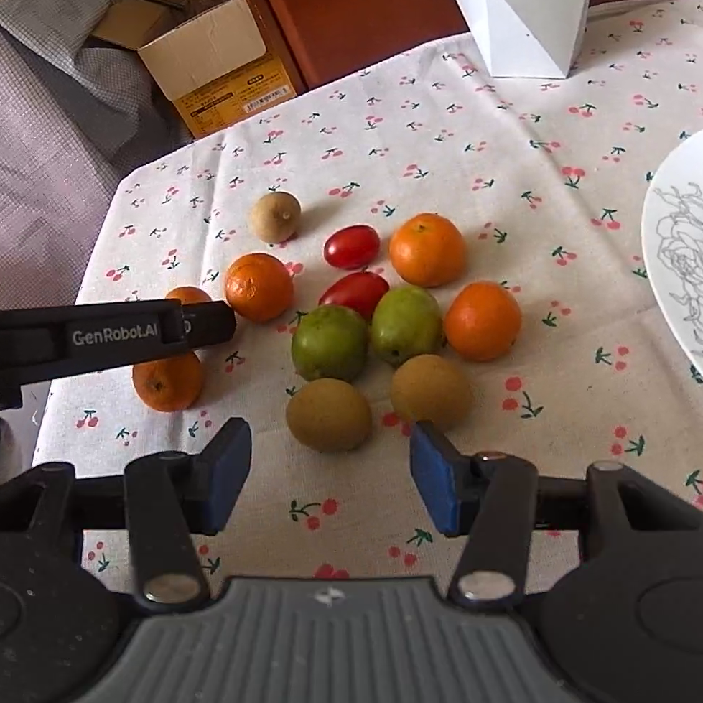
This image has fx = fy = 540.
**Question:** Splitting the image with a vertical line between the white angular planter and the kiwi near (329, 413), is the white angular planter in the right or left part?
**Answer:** right

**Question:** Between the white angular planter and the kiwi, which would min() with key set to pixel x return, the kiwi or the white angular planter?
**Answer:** the kiwi

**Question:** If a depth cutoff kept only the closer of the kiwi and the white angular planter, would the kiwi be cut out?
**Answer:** no

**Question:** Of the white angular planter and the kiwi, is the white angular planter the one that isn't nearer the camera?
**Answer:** yes

